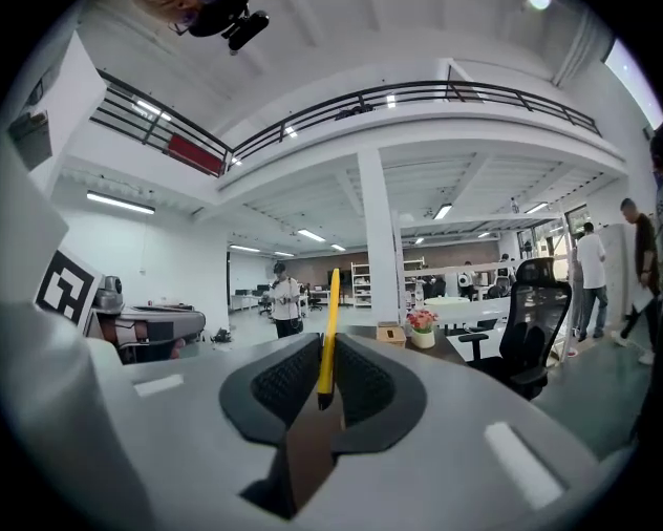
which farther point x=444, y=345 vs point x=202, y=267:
Point x=202, y=267.
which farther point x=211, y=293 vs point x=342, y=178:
Point x=211, y=293.
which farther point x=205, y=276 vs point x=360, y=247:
Point x=360, y=247.
